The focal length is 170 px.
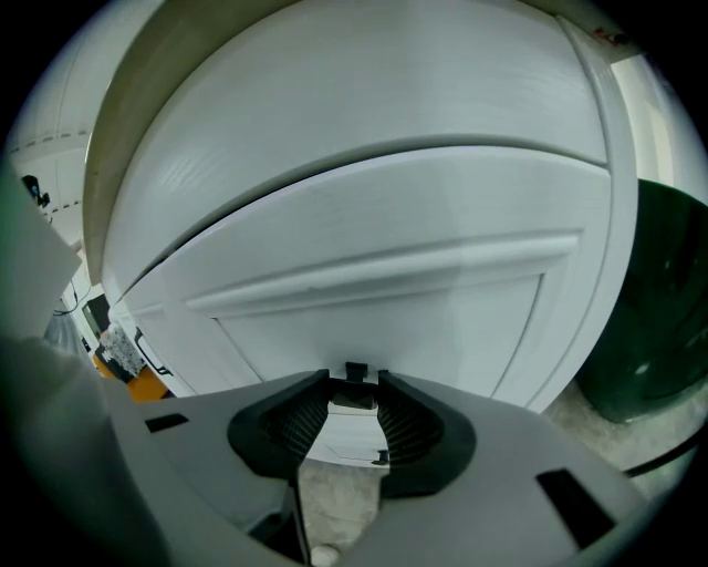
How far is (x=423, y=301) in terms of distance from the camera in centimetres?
6.9

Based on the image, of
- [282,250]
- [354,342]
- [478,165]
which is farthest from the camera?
[354,342]

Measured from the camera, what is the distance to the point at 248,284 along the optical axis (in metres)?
0.077

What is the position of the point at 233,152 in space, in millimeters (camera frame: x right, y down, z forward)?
(-48, -53, 46)

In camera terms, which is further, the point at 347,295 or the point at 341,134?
the point at 347,295

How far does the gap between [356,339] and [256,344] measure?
0.238 ft

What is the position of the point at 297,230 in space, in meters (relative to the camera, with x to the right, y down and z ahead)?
(-0.021, -0.021, 0.058)

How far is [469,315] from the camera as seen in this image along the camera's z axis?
6.9cm

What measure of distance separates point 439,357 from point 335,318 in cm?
6.2

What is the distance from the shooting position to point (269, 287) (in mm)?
74

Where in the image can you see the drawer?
(397, 294)

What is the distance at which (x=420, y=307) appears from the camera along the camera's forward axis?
0.230 ft

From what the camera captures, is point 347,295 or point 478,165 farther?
point 347,295

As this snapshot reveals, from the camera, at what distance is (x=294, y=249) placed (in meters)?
0.062

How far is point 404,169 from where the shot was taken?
0.043m

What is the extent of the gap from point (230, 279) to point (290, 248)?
0.152 ft

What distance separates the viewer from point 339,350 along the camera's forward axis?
9.5 centimetres

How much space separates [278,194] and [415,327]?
82mm
